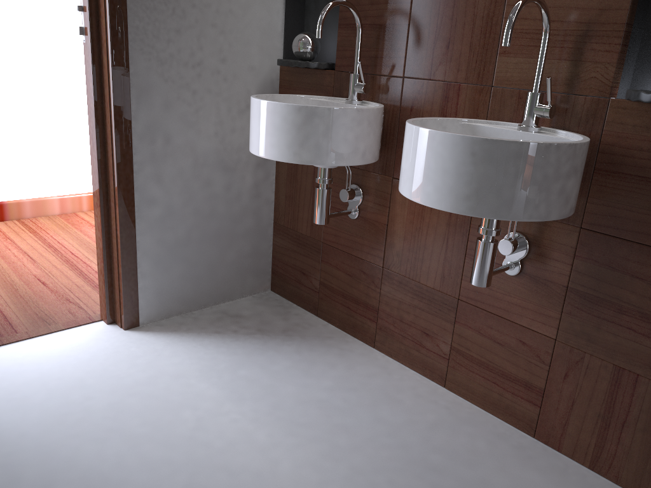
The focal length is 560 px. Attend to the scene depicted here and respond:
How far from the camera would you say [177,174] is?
2.03m

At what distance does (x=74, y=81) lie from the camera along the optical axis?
10.5 ft

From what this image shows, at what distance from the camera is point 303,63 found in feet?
6.47

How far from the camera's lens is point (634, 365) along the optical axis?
138cm

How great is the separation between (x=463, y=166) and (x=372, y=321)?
3.21 feet

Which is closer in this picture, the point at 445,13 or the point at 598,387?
the point at 598,387

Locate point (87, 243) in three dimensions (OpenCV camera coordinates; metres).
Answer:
(-1.22, 0.00, 2.89)

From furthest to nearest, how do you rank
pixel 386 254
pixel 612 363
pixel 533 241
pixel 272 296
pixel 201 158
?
pixel 272 296 → pixel 201 158 → pixel 386 254 → pixel 533 241 → pixel 612 363

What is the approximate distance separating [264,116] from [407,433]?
100 cm

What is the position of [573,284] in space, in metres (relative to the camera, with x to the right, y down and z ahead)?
(0.64, 0.11, 1.46)

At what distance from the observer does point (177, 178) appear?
2031 mm

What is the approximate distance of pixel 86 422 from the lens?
1.55 m

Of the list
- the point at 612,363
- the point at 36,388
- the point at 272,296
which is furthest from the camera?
the point at 272,296

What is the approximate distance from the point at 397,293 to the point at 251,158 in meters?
0.80

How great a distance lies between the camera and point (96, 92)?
183cm

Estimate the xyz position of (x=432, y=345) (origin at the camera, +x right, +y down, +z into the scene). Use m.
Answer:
(0.35, 0.33, 1.85)

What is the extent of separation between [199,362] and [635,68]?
1.53 meters

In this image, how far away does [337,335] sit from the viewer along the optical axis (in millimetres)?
2135

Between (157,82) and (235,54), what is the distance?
1.05ft

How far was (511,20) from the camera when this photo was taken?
1.24 meters

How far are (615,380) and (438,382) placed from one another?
1.87ft

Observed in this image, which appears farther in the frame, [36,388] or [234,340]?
[234,340]
